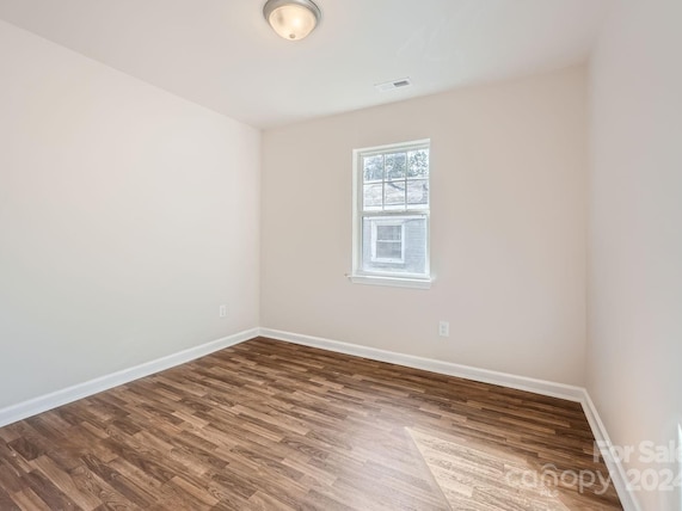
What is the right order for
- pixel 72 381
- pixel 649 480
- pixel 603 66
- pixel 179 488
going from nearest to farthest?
pixel 649 480 → pixel 179 488 → pixel 603 66 → pixel 72 381

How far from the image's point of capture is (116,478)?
5.49 feet

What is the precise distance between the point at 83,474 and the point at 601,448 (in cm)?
284

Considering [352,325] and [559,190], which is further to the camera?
[352,325]

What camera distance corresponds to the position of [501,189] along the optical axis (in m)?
2.79

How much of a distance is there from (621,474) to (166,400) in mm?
2811

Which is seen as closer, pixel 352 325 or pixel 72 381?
pixel 72 381

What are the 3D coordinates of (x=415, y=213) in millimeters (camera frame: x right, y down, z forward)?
(721, -414, 3246)

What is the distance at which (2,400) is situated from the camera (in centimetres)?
213

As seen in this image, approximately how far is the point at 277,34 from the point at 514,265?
8.07 feet

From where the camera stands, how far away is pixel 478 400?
2548 mm

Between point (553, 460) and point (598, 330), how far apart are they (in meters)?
0.86

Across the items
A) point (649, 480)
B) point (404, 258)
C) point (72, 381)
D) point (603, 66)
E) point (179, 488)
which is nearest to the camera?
point (649, 480)

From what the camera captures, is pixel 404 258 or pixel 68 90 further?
pixel 404 258

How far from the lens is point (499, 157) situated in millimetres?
2788

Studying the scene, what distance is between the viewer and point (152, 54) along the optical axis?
2.44 metres

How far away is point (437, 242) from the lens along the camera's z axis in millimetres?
3072

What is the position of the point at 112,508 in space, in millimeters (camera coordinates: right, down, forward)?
(-1043, 1154, 1491)

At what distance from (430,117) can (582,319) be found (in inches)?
82.4

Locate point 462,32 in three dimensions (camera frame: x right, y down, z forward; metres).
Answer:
(0.79, -1.44, 2.16)

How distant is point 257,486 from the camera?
1638 millimetres

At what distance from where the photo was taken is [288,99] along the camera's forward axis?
3.19 meters

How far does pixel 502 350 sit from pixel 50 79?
402 cm
